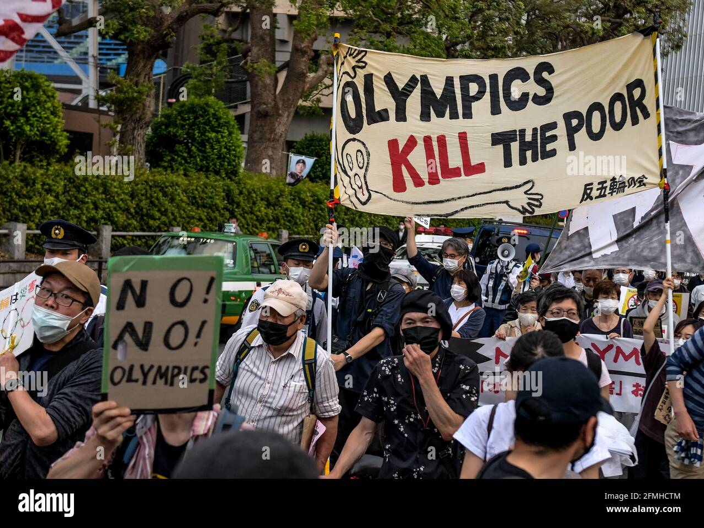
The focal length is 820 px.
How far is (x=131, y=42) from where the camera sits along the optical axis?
64.5 ft

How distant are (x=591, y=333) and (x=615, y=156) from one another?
1538 mm

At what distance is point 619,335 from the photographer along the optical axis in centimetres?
712

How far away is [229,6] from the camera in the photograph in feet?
68.9

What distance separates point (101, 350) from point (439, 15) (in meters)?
18.1

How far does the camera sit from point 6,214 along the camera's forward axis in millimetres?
15824

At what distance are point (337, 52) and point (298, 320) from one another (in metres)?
3.25

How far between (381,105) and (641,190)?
90.1 inches

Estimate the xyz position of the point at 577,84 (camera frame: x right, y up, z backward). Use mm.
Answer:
(1933, 1542, -7061)

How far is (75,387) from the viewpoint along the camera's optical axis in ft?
11.4

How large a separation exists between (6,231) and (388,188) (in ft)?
34.5

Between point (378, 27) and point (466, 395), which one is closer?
point (466, 395)

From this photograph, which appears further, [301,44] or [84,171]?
[301,44]

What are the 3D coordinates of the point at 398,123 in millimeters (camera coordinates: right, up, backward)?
(407, 1219, -7134)

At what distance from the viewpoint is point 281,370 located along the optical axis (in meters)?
4.58

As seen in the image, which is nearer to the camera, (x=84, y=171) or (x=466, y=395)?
(x=466, y=395)

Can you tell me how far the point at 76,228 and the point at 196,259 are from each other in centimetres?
357

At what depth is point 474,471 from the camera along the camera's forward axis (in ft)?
11.0

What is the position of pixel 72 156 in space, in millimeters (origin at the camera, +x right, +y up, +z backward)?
(-7535, 2891, -22102)

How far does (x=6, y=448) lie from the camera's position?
11.5 ft

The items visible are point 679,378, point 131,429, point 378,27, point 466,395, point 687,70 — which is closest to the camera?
point 131,429

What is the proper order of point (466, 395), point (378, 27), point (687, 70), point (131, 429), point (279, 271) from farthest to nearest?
1. point (687, 70)
2. point (378, 27)
3. point (279, 271)
4. point (466, 395)
5. point (131, 429)

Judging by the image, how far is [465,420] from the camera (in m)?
3.58
